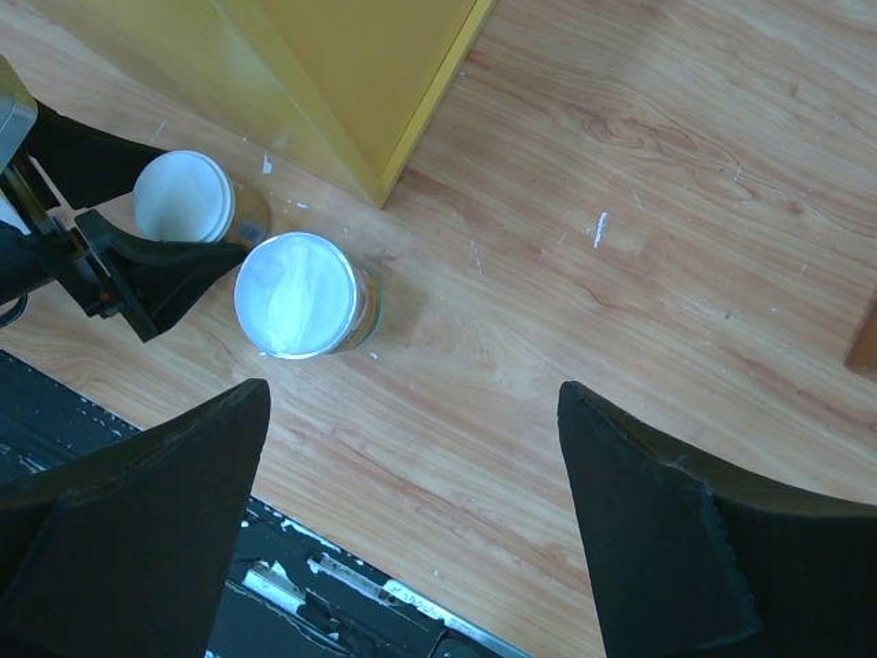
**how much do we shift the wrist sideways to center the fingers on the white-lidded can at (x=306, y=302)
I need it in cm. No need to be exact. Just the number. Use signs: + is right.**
-7

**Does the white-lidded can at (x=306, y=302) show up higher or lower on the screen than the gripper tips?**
higher

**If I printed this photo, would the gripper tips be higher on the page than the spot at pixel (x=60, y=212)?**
no

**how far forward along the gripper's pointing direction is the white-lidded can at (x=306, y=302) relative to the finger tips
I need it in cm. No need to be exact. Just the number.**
13

